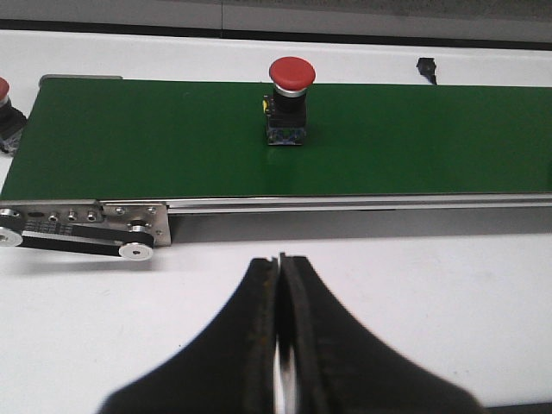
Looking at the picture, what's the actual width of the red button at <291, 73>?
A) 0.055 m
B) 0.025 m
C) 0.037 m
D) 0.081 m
C
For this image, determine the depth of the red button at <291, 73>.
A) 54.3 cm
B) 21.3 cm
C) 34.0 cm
C
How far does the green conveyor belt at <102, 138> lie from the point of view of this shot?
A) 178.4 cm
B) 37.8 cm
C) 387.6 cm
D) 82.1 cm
B
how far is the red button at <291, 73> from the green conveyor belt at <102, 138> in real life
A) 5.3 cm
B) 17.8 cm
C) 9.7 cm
B
